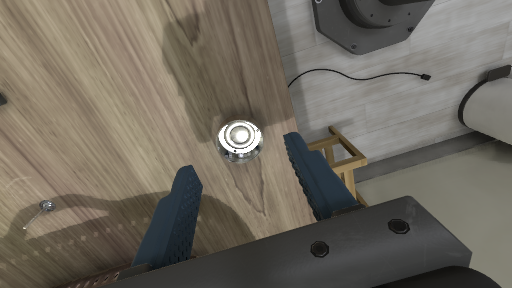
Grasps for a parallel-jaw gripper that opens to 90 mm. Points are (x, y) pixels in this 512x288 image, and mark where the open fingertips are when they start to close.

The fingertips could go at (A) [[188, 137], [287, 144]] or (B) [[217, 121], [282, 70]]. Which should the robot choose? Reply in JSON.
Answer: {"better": "A", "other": "finger_hits_object"}

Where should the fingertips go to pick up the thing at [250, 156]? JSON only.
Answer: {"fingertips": [[202, 139], [275, 133]]}

